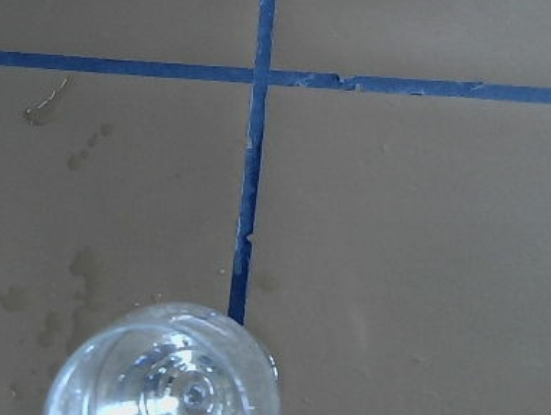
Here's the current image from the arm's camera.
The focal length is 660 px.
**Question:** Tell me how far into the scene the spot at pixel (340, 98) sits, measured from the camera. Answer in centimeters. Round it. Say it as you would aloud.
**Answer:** forty-two centimetres

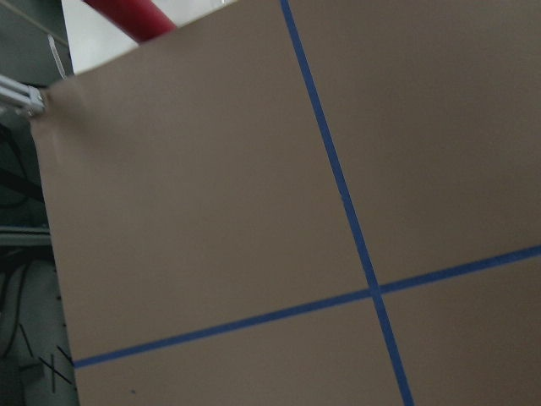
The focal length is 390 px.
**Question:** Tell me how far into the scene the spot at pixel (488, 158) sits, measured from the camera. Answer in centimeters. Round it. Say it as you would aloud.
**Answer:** forty centimetres

